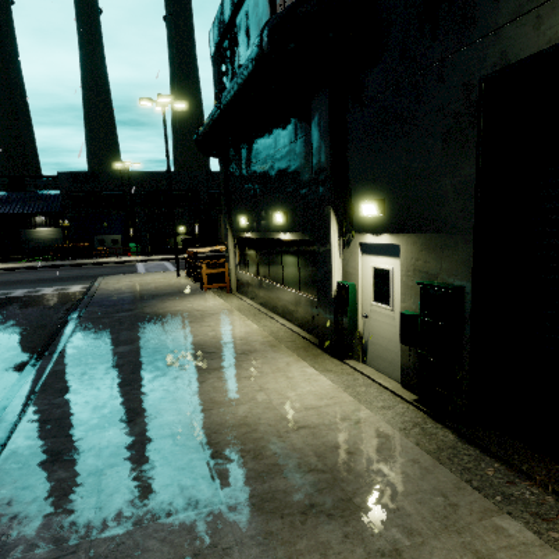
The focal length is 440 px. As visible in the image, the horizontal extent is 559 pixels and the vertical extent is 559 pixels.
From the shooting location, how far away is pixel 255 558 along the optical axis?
3.69 meters

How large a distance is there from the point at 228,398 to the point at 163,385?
150 centimetres

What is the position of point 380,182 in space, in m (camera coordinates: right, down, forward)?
(1.79, -1.67, 7.88)

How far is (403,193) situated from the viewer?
7213 mm

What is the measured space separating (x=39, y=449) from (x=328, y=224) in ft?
21.6

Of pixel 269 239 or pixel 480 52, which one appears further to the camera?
pixel 269 239

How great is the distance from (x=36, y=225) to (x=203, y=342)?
57.9 metres

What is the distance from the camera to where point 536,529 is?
13.1 ft

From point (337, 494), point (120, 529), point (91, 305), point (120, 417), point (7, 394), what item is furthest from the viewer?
point (91, 305)

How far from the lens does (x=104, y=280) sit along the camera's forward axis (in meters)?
27.2

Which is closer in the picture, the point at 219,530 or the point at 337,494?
the point at 219,530

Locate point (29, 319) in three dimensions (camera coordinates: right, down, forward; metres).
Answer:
(-9.30, 1.55, 17.05)

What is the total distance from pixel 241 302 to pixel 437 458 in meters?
13.0

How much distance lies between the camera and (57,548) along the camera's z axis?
3990mm

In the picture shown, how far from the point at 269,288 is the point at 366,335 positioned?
6.65 meters

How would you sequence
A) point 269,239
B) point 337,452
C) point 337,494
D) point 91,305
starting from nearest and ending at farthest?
point 337,494
point 337,452
point 269,239
point 91,305

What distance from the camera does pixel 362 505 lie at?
4.31 m

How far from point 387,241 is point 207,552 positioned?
563cm

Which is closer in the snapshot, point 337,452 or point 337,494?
point 337,494

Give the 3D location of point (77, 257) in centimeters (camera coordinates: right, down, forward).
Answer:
(-2417, -238, 5502)

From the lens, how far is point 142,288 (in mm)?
22449

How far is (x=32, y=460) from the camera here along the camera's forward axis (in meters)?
5.65

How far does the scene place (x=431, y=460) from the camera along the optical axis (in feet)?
16.6
